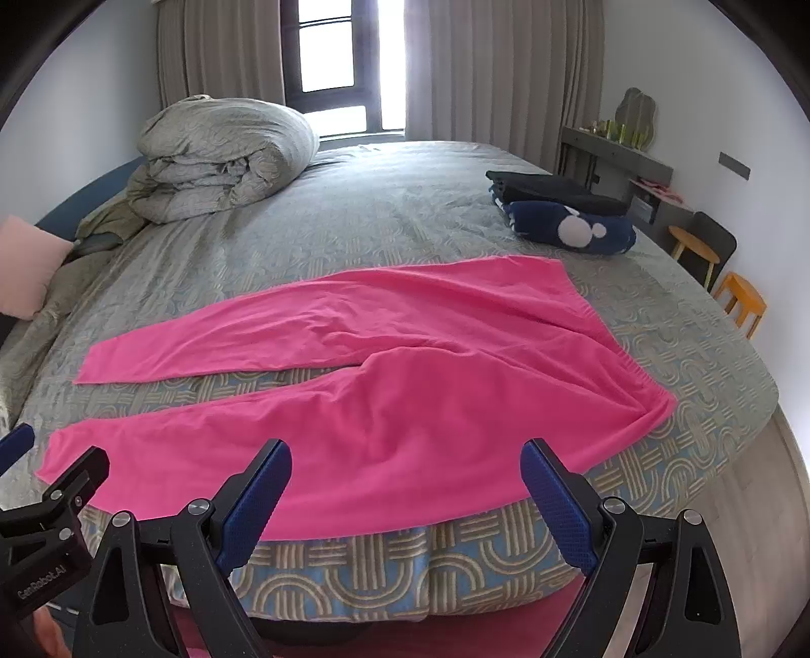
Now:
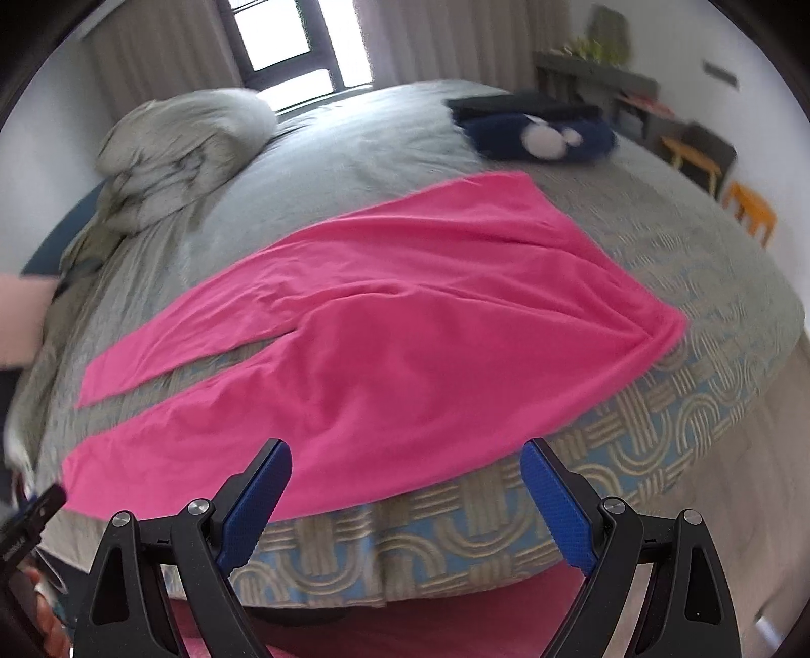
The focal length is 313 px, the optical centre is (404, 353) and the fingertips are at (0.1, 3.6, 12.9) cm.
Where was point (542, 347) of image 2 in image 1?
[567, 412]
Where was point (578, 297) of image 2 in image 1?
[595, 375]
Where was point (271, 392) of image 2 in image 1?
[329, 419]
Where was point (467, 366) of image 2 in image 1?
[510, 421]
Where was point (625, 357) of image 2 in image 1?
[627, 426]
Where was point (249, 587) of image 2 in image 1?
[287, 600]
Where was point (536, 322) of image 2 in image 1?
[563, 392]
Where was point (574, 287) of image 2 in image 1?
[592, 367]
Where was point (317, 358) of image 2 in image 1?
[381, 397]
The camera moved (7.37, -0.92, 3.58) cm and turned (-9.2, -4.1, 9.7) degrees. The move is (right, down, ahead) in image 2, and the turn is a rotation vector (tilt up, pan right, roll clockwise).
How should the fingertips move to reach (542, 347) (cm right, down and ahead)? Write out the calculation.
Match in image 1: (567, 412)
Lens distortion: too large to triangulate
Depth: about 22.7 cm
Right of the camera: about 10.8 cm
Down from the camera: about -0.4 cm
Offset = (right, down, depth) - fingertips = (10.8, -0.4, 22.7) - (0.1, 3.6, 12.9) = (10.7, -4.0, 9.8) cm
Would the fingertips close on that exact spot? no
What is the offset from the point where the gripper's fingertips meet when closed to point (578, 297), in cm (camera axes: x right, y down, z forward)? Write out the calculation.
Match in image 1: (595, 375)
Lens distortion: too large to triangulate
Depth: about 24.9 cm
Right of the camera: about 15.9 cm
Down from the camera: about -5.1 cm
Offset = (right, down, depth) - fingertips = (15.9, -5.1, 24.9) - (0.1, 3.6, 12.9) = (15.8, -8.7, 12.0) cm
Would the fingertips close on that exact spot? no
